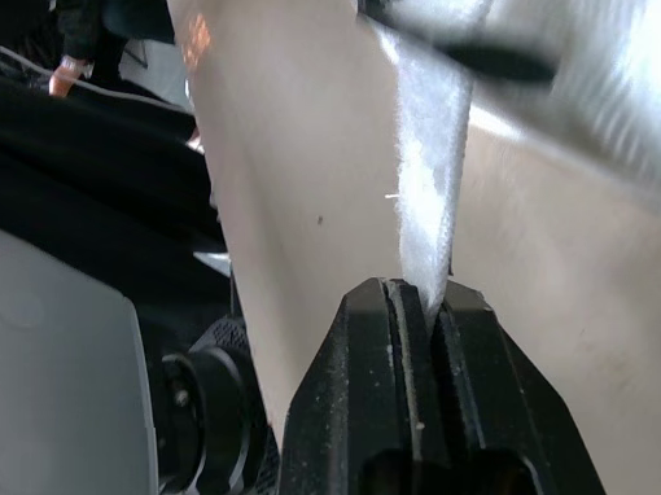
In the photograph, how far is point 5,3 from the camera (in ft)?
0.87

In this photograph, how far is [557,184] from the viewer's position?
10.6 cm

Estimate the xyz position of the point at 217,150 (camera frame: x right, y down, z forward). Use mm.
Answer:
(-47, -40, 214)

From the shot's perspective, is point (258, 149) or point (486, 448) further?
point (258, 149)

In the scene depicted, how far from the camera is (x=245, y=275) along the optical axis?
0.606 ft

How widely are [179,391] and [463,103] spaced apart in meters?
0.24

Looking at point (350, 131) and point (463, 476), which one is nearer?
point (463, 476)

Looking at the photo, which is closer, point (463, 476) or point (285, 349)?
point (463, 476)

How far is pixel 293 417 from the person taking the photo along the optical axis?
6.3 centimetres

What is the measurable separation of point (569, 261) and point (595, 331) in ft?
0.05

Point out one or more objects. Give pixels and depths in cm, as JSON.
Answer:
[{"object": "white strap", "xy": [433, 150], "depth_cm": 7.8}]

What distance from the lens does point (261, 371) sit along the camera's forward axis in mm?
172

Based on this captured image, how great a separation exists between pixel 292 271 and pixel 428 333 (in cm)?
9.8

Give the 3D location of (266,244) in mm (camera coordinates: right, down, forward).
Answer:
(-22, -1, 178)

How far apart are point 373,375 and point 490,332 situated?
0.70 inches

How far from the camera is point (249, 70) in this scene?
0.681ft

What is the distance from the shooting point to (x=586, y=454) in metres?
0.06

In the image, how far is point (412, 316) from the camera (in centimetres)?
7.2
